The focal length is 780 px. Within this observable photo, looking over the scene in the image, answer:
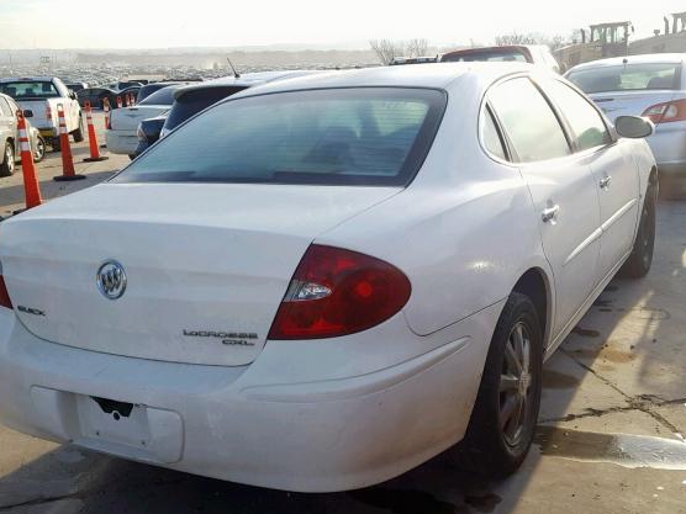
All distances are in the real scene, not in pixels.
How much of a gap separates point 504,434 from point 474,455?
15 cm

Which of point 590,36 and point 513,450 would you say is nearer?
point 513,450

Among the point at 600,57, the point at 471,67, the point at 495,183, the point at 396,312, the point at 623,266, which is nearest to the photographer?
the point at 396,312

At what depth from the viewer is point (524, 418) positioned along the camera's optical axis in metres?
3.09

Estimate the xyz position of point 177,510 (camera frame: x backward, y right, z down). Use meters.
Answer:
(-2.85, -0.60, 0.92)

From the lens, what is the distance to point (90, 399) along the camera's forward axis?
2496mm

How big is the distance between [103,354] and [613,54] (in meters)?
26.5

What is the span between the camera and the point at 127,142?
40.8 feet

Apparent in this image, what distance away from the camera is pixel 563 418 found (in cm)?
352

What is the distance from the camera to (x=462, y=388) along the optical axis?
2539 millimetres

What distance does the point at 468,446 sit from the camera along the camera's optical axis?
2819 millimetres

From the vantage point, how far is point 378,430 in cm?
226

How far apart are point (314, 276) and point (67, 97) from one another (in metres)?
17.0

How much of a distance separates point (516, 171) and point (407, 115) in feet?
1.62

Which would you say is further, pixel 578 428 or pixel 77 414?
pixel 578 428

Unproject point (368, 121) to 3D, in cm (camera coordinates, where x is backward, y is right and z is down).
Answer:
(-306, 10, -53)

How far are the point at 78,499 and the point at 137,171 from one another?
1.33 metres

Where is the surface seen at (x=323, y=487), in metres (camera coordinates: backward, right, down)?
(-2.27, -0.06, 0.67)

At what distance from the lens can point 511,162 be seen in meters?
3.17

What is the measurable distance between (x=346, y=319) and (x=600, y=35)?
28.2m

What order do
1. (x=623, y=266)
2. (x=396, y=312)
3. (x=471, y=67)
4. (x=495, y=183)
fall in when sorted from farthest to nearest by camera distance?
1. (x=623, y=266)
2. (x=471, y=67)
3. (x=495, y=183)
4. (x=396, y=312)

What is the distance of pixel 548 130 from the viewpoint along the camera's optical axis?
147 inches

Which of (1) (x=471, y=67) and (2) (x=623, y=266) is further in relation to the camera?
(2) (x=623, y=266)
